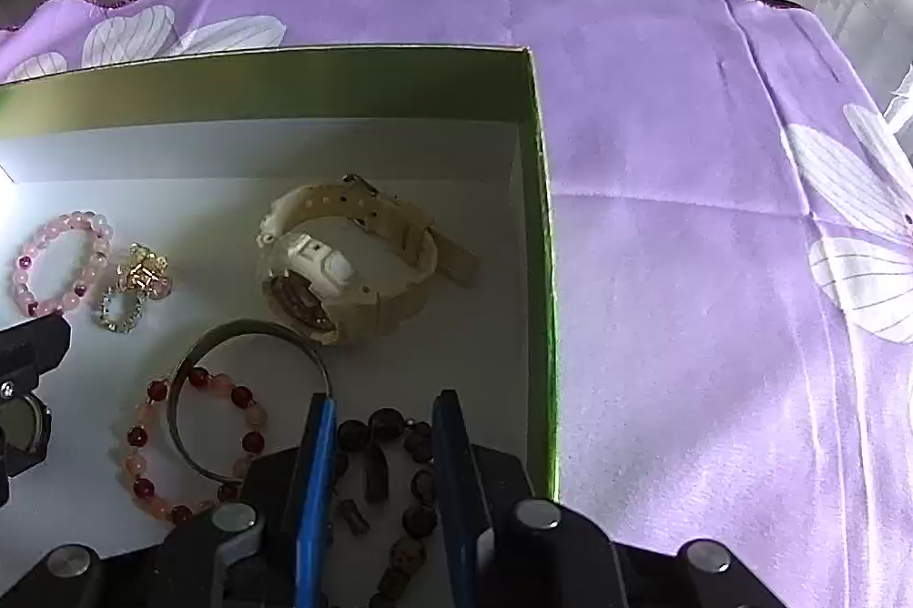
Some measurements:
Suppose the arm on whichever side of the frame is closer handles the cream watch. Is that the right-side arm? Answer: no
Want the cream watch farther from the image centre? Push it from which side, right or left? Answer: right
